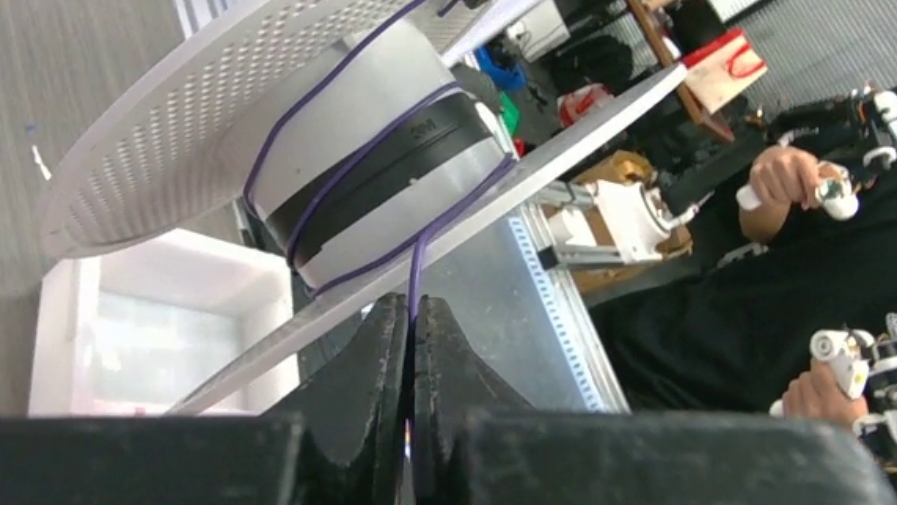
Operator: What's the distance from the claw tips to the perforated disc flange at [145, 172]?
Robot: Close to 82 millimetres.
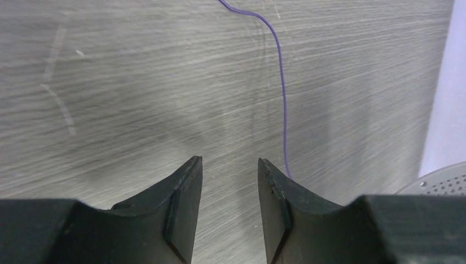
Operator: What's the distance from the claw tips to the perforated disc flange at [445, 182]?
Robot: Close to 157 millimetres.
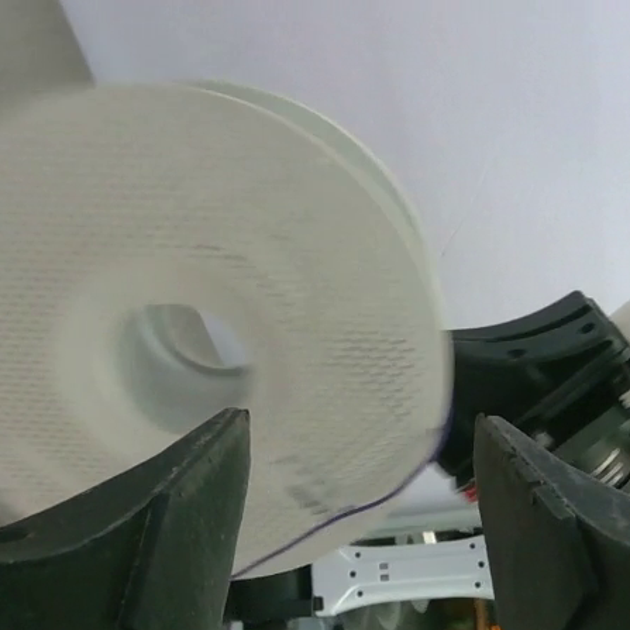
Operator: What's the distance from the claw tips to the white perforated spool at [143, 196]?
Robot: Close to 111 millimetres.
